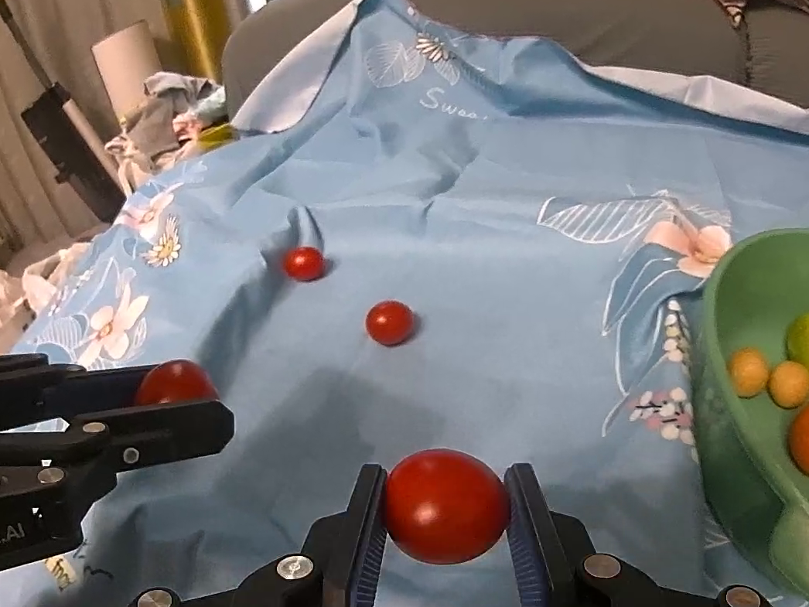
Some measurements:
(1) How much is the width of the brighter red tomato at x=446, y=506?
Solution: 2.9 centimetres
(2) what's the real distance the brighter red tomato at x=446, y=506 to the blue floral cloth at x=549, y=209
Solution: 27.0 centimetres
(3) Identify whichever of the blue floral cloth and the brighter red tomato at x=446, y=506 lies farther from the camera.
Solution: The blue floral cloth
